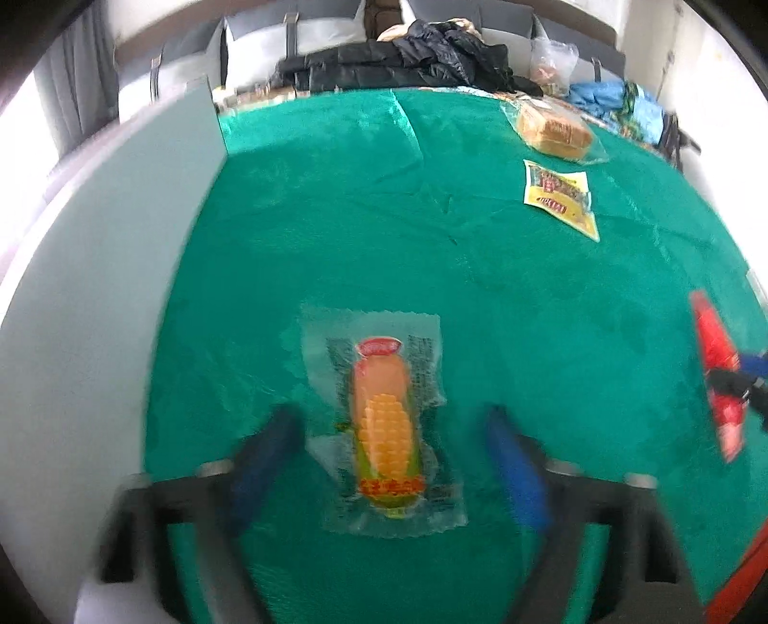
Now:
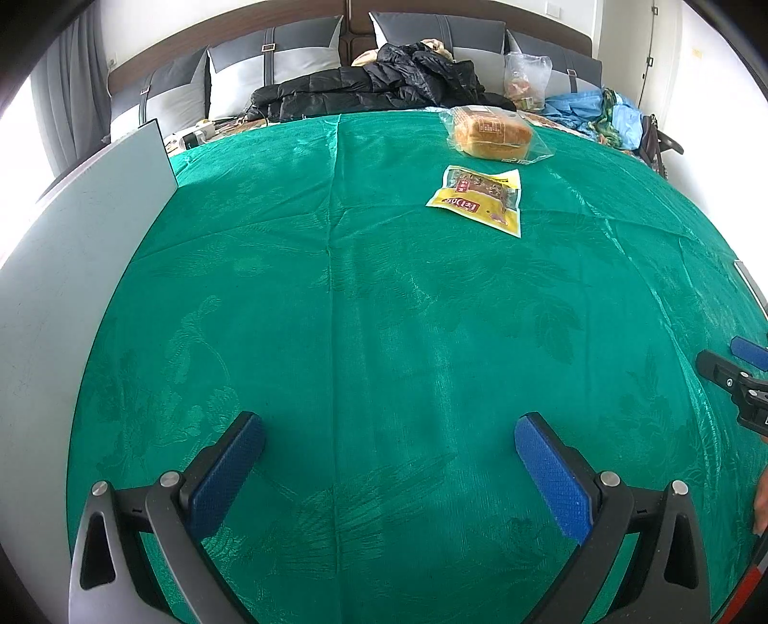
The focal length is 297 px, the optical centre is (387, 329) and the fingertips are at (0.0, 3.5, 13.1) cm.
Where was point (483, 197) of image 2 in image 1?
[567, 199]
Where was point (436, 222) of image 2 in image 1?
[534, 220]
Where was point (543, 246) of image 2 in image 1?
[617, 254]
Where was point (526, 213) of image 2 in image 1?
[597, 217]
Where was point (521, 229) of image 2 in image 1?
[598, 233]
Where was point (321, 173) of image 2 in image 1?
[406, 152]
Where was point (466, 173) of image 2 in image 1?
[544, 171]
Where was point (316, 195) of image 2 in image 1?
[412, 175]
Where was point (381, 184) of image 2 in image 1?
[472, 172]
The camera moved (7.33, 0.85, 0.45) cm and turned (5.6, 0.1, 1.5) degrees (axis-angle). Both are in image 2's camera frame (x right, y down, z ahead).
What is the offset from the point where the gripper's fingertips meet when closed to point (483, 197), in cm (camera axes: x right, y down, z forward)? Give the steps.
Match in image 1: (567, 199)
Lens distortion: too large to triangulate
Estimated depth: about 20.3 cm
Right of the camera: about 7.4 cm
Down from the camera: about -10.1 cm
Offset = (right, down, depth) - fingertips = (7.4, -10.1, 20.3) - (0.0, 3.5, 13.1) = (7.4, -13.6, 7.2) cm
Between the fingers? no
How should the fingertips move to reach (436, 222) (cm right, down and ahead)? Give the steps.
Match in image 1: (534, 220)
Lens distortion: too large to triangulate
Estimated depth: about 19.4 cm
Right of the camera: about 3.4 cm
Down from the camera: about -7.4 cm
Offset = (right, down, depth) - fingertips = (3.4, -7.4, 19.4) - (0.0, 3.5, 13.1) = (3.4, -10.9, 6.3) cm
Between the fingers? no
